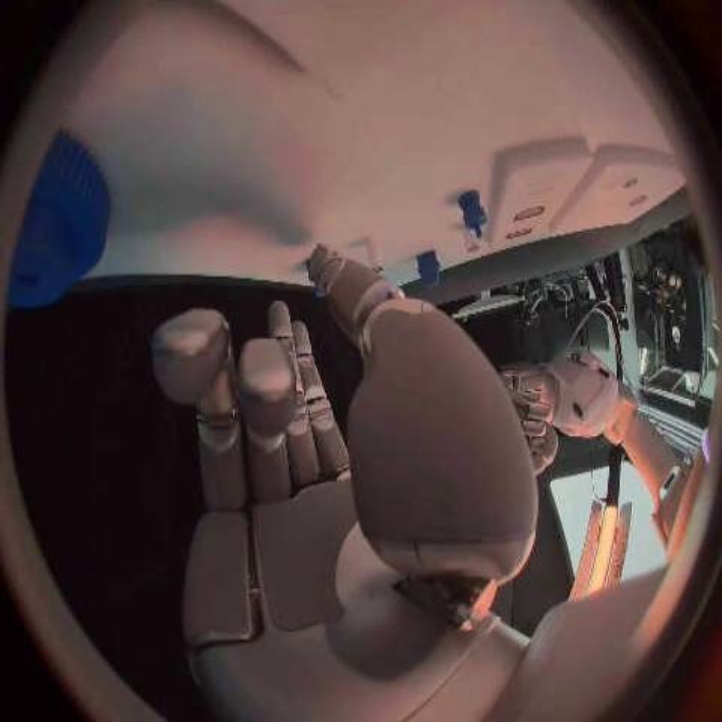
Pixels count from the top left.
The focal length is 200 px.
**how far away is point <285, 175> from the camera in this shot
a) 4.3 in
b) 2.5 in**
b

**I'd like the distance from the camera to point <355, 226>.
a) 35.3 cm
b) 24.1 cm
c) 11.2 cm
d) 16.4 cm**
c

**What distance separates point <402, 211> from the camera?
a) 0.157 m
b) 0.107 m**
b

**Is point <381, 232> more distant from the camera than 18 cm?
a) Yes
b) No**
b

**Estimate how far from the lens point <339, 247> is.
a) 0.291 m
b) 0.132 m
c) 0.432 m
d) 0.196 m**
b

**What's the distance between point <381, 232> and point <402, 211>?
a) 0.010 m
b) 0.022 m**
b

